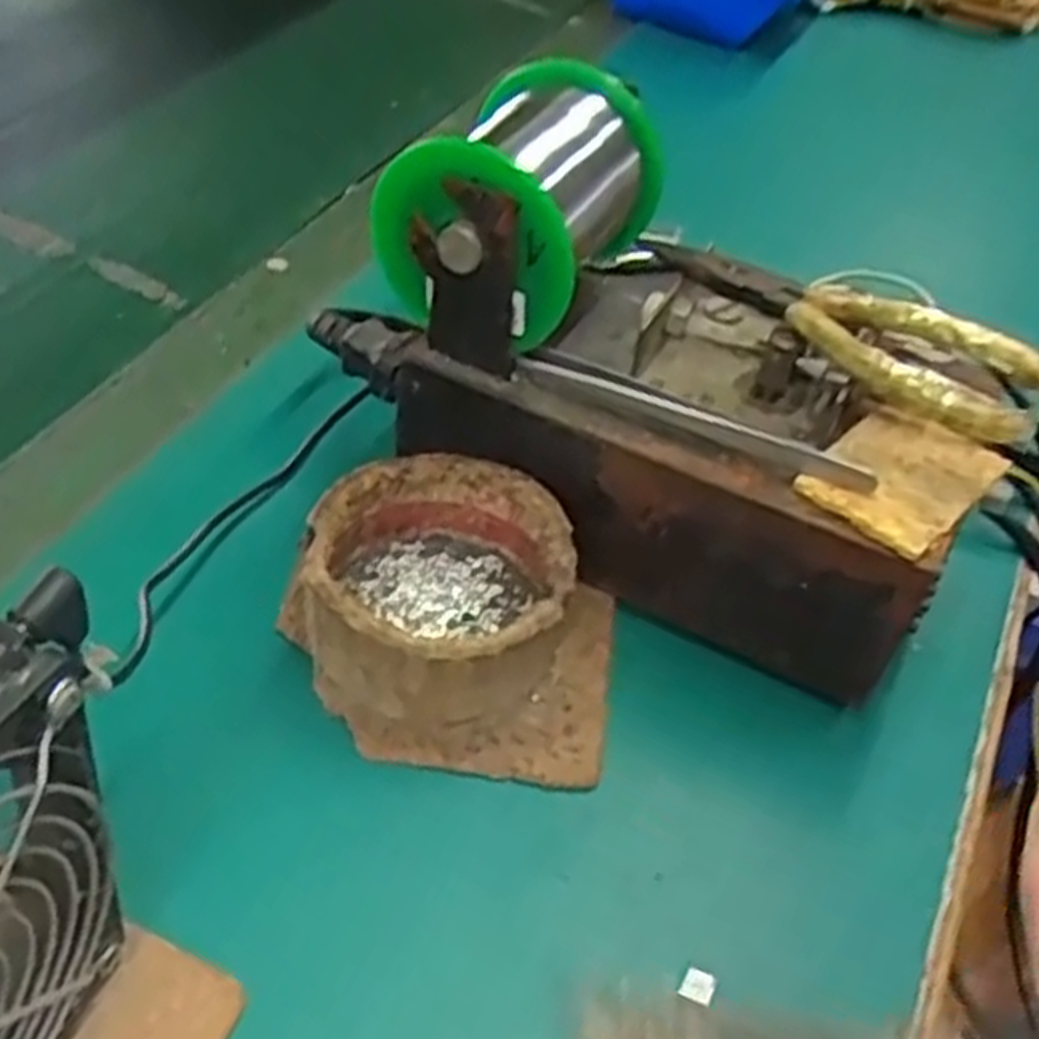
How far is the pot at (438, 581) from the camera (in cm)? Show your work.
Opposite edges: (296, 579), (576, 579)
Real span: about 9.0 cm
Apparent span = 576 - 296 = 280 px
Focal length: about 1140 px
Depth = focal length * real span / apparent span = 1140 * 9.0 / 280 = 36.6 cm
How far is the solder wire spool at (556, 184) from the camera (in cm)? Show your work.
Opposite edges: (618, 78), (414, 316)
Real span: about 10.3 cm
Apparent span = sqrt((618 - 414)^2 + (316 - 78)^2) = 313 px
Depth = focal length * real span / apparent span = 1140 * 10.3 / 313 = 37.5 cm
